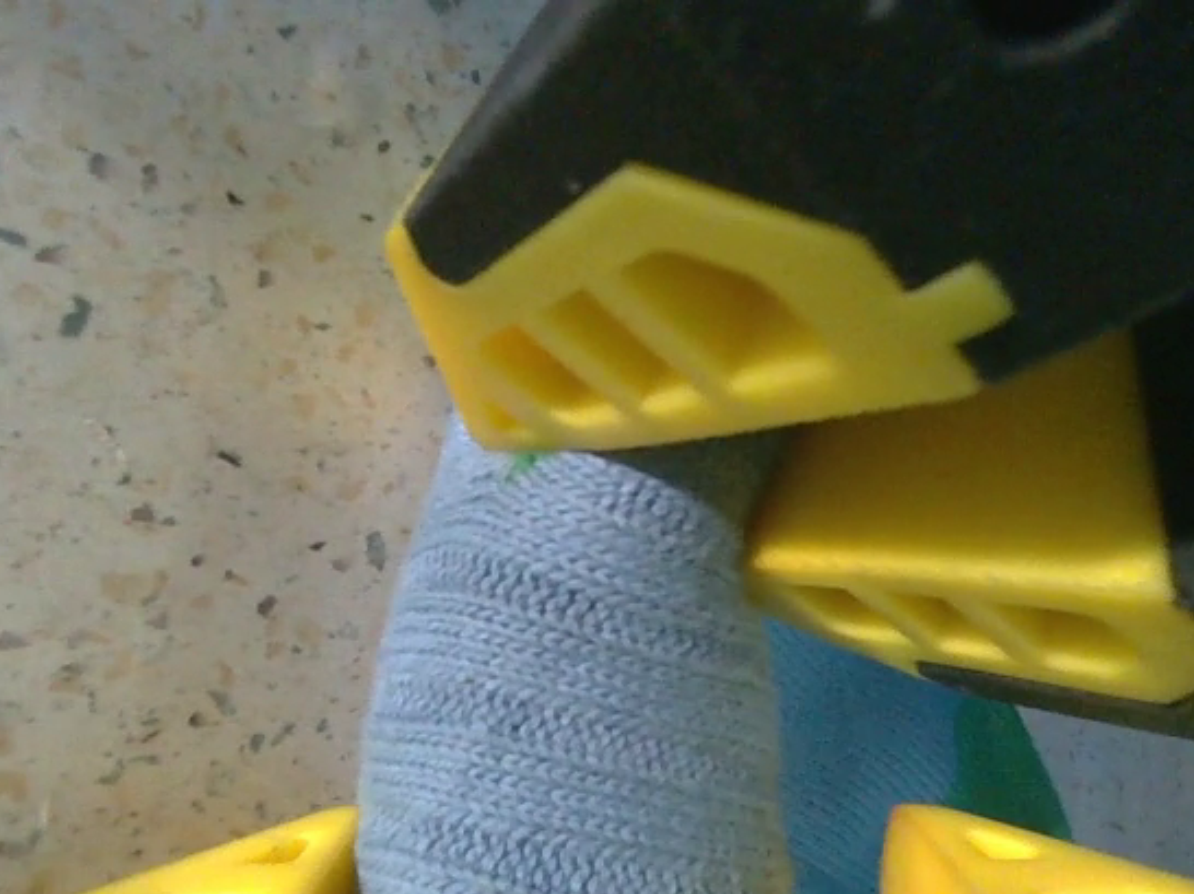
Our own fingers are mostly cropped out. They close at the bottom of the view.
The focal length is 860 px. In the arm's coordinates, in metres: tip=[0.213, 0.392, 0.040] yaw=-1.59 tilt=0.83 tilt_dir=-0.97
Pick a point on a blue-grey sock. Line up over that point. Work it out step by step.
Blue-grey sock: pixel (574, 864)
Spot straight below the gripper: (637, 851)
Offset right in the image: about -0.019 m
Offset up in the image: about 0.008 m
Image right, in the arm's axes = (cos(yaw), sin(yaw)) = (cos(-1.59), sin(-1.59)) = (-0.019, -1.000)
Image up, in the arm's axes = (-sin(yaw), cos(yaw)) = (1.000, -0.019)
Move = offset right * image right + offset up * image up = -0.019 * (-0.019, -1.000) + 0.008 * (1.000, -0.019) = (0.008, 0.019) m
Target = tip + move = (0.213, 0.392) + (0.008, 0.019) = (0.221, 0.411) m
Length of the move = sqrt(0.008^2 + 0.019^2) = 0.021 m
Lined up before moving (within 0.02 m)? 0.021 >= 0.02, so no
